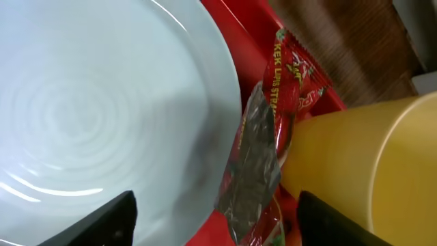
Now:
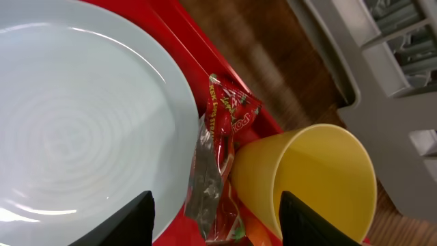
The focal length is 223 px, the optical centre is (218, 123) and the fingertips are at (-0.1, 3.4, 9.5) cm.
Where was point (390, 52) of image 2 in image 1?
out of view
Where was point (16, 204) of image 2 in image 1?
[19, 179]
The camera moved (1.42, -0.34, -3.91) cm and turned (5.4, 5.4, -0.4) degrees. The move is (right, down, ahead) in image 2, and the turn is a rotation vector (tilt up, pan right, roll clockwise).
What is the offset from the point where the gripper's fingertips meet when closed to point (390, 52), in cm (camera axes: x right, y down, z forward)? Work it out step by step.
In image 1: out of view, so can't triangulate
Depth by eye ≈ 17.3 cm
Right of the camera ≈ 13.5 cm
Down from the camera ≈ -5.6 cm
From the fingertips = (right, down, depth) − fingertips = (13.5, -5.6, 17.3) − (-0.1, 3.4, 9.5) = (13.6, -9.0, 7.8) cm
Between the fingers? no
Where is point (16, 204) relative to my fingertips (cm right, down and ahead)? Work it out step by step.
In image 1: (19, 179)
Lens distortion: small
Without the rotation = (19, 179) rotated by (-5.4, -5.4, 0.4) degrees = (-30, 207)
Parallax in x = -30 − 16 = -46 px
Pixels from centre = -30 − 218 = -248 px
Depth = (focal length × move right − pixels from centre × move ahead) ÷ parallax = (223 × 1.42 − (-248) × (-3.91)) ÷ (-46) = (316.66 − 969.68) ÷ (-46) = -653.02 ÷ (-46) = 14.2 cm
Right of the camera ≈ -13.1 cm
Down from the camera ≈ 5.2 cm
From the fingertips = (right, down, depth) − fingertips = (-13.1, 5.2, 14.2) − (-0.1, 3.4, 9.5) = (-13.0, 1.8, 4.7) cm
Between the fingers? no
